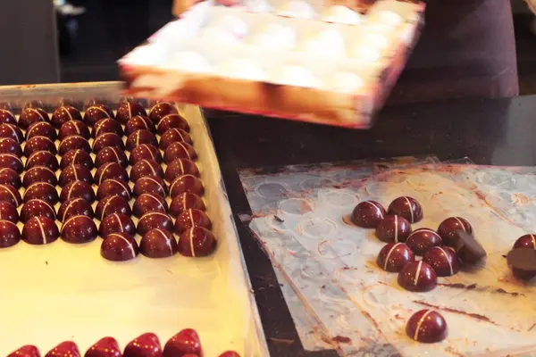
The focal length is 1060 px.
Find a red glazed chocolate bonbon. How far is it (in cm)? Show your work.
Pixel: (426, 327)
Edges: (406, 325), (447, 328)
Size in the image = √((447 − 406)² + (328 − 325)²) = 41 px
True size ≈ 2.9 cm
Distance = focal length × true size ÷ size in the image = 1060 × 2.9 ÷ 41 = 75.0 cm
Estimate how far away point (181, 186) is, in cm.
92.5
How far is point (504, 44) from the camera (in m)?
1.026
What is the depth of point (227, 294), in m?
0.782
